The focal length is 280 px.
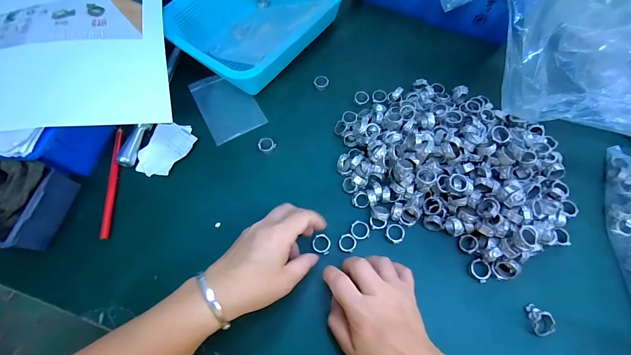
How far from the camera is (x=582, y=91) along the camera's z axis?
366mm

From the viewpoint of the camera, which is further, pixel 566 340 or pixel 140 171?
pixel 140 171

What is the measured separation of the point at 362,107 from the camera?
0.413 m

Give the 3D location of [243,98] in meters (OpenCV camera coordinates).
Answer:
(-0.109, -0.120, 0.427)

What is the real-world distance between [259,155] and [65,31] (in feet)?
0.880

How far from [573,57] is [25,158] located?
0.645 metres

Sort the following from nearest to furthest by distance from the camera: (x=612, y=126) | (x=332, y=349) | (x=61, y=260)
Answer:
1. (x=332, y=349)
2. (x=61, y=260)
3. (x=612, y=126)

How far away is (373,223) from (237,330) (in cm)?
19.5

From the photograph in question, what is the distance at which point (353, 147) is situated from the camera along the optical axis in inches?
15.27

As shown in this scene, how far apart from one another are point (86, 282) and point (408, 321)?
0.358 m

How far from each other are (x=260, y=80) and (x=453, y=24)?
327mm

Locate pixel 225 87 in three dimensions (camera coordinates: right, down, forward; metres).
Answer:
(-0.140, -0.140, 0.437)

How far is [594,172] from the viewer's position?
14.96 inches

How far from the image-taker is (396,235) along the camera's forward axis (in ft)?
1.107

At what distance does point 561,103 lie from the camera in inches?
14.69

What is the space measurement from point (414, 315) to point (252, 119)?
1.042 ft

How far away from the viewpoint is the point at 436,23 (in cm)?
47.1

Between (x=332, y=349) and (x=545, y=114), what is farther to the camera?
(x=545, y=114)

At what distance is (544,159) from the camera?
0.355 m

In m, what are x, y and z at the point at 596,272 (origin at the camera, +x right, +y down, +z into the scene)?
(0.320, 0.109, 0.321)

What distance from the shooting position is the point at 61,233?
0.355m

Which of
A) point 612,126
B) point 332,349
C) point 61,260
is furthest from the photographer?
point 612,126

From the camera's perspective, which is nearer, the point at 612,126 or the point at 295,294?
the point at 295,294
